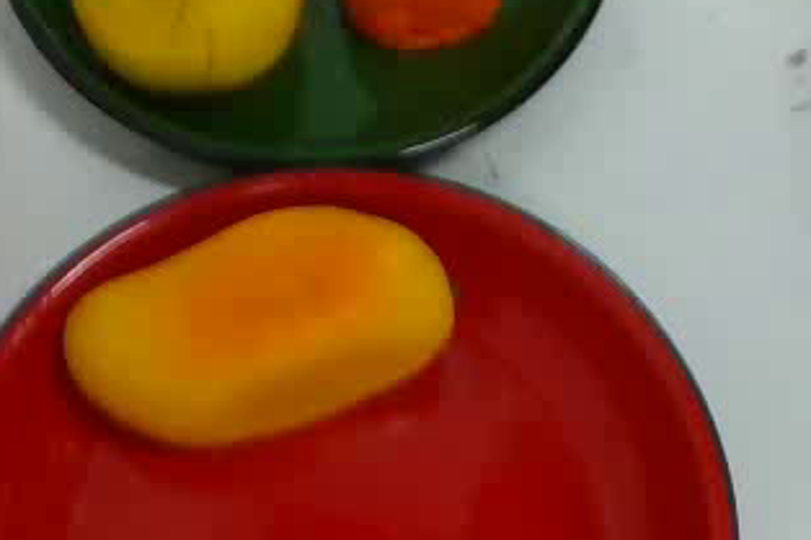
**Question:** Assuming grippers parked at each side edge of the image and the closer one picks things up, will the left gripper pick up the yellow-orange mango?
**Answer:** Yes

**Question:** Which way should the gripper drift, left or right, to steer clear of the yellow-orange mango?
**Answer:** Right

